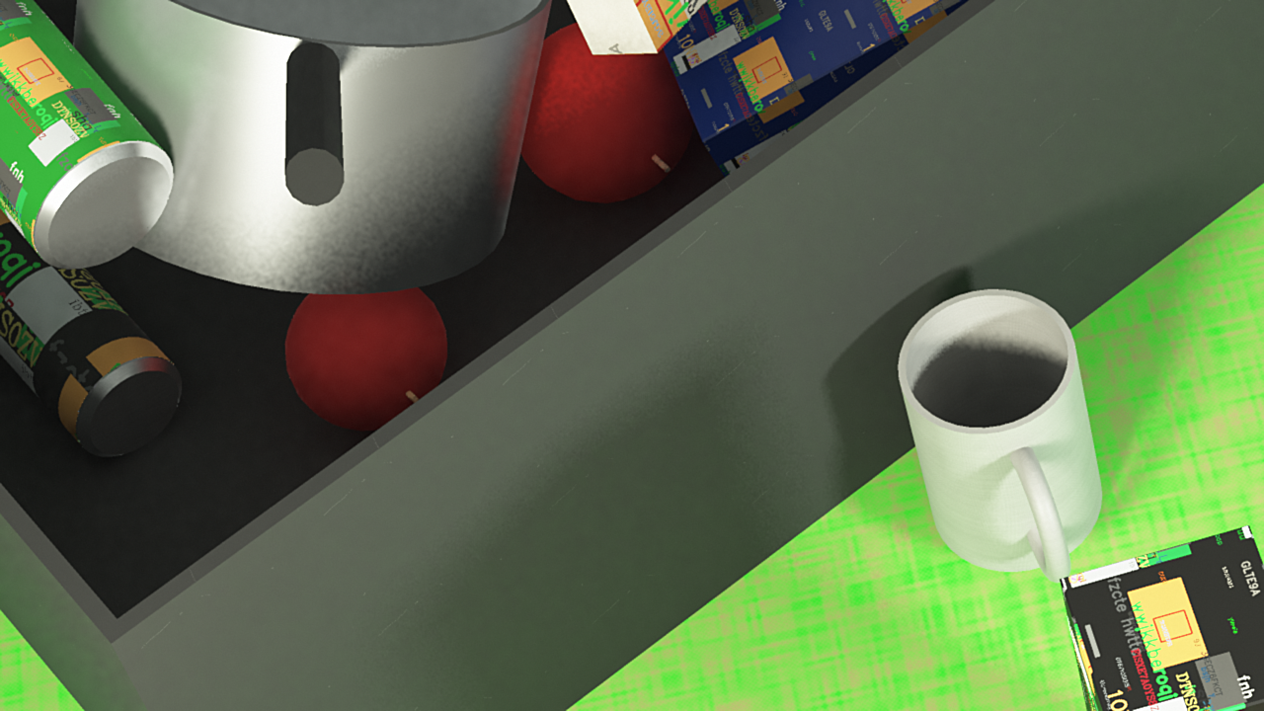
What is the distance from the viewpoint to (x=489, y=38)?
1720mm

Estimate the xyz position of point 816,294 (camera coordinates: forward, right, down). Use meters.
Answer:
(1.657, 0.073, -0.024)

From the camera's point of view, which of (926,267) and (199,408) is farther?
(199,408)

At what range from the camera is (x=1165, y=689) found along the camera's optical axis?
1442 mm

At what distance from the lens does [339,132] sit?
5.158 feet

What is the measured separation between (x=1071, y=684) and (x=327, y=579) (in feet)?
1.03

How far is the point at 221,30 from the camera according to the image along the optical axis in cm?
168.9

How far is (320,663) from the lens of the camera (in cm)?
160.1

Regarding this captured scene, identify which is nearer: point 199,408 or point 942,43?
point 942,43

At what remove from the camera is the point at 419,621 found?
162.4 centimetres

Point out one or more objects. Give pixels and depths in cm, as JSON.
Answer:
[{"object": "pot", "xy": [397, 123], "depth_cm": 171.3}]

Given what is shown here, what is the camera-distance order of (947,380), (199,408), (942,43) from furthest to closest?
(199,408), (947,380), (942,43)

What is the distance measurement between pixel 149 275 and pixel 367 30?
0.15 meters

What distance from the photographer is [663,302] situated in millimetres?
1598

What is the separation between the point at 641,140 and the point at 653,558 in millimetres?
215

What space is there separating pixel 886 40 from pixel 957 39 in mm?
112

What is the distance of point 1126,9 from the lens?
1.67 m

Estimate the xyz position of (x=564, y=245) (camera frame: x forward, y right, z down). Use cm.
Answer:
(186.6, -3.0, -4.9)
